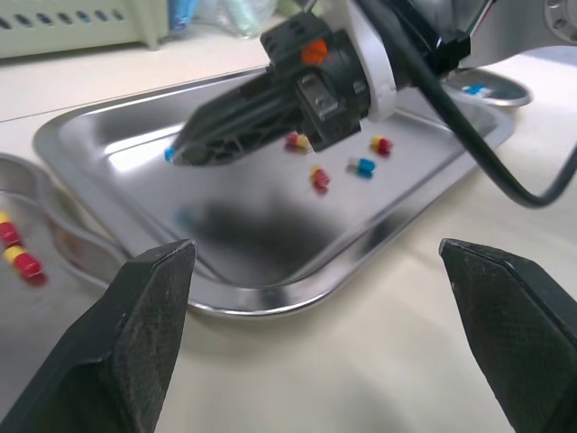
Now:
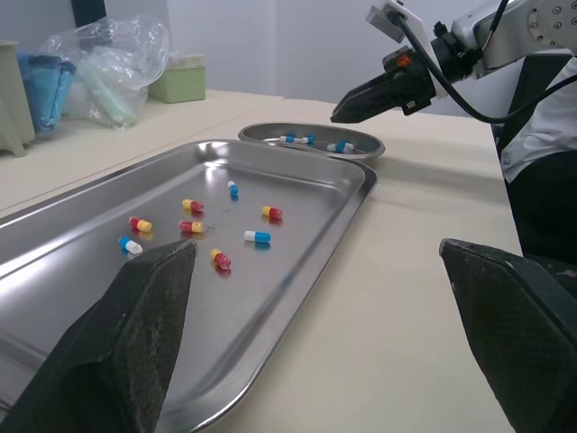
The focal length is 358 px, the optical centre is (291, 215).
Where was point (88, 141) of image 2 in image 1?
[213, 45]
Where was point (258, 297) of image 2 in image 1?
[351, 221]
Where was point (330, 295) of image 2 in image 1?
[428, 238]
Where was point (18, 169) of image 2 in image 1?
[150, 61]
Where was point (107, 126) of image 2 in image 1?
[232, 34]
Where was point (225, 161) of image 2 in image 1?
hidden
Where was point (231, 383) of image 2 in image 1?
[311, 288]
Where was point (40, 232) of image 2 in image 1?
[160, 116]
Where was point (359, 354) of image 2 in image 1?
[448, 303]
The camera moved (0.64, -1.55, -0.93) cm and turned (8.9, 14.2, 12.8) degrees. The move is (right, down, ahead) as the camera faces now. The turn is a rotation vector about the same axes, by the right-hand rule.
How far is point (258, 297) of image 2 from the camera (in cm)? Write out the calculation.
Same point in image 1: (351, 221)
Lens distortion: small
Without the rotation = (351, 221) rotated by (-8.9, -14.2, -12.8) degrees = (269, 273)
Disparity in y = 273 − 297 = -24 px
Pixels from centre = 273 − 215 = 58 px
Depth = (focal length × move down − pixels from centre × move ahead) / disparity = (358 × (-1.55) − 58 × (-0.93)) / (-24) = (-554.9 − (-53.94)) / (-24) = -500.96 / (-24) = 20.9 cm
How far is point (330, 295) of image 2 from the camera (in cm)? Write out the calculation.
Same point in image 1: (428, 238)
Lens distortion: small
Without the rotation = (428, 238) rotated by (-8.9, -14.2, -12.8) degrees = (343, 271)
Disparity in y = 271 − 295 = -24 px
Pixels from centre = 271 − 215 = 56 px
Depth = (focal length × move down − pixels from centre × move ahead) / disparity = (358 × (-1.55) − 56 × (-0.93)) / (-24) = (-554.9 − (-52.08)) / (-24) = -502.82 / (-24) = 21.0 cm
